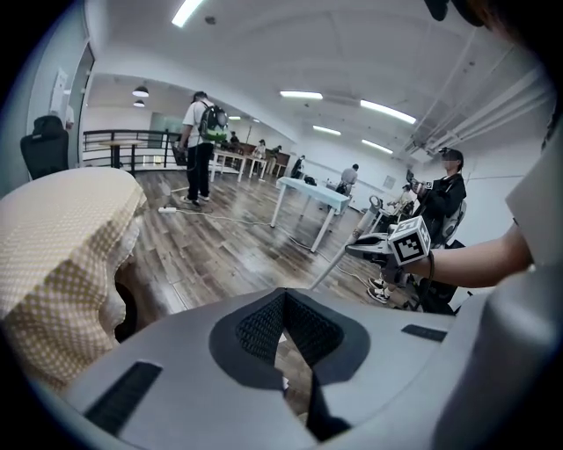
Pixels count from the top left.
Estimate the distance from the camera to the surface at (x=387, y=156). 4.6 metres
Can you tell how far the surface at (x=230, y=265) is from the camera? 1.1 metres
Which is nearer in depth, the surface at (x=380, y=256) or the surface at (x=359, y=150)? the surface at (x=380, y=256)
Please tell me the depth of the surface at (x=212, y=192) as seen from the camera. 2.4 metres
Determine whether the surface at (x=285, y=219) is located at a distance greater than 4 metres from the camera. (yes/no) no
